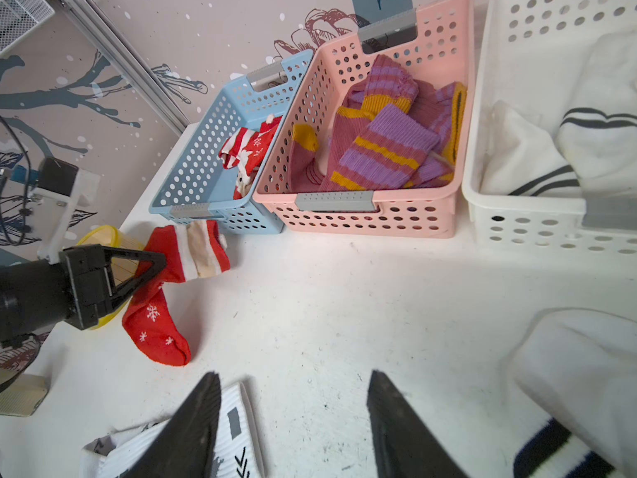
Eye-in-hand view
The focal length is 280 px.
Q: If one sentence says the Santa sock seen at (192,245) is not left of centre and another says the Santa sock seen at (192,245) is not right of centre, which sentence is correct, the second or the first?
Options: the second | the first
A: the second
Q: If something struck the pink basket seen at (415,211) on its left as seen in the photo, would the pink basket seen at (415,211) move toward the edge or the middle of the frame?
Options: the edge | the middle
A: the edge
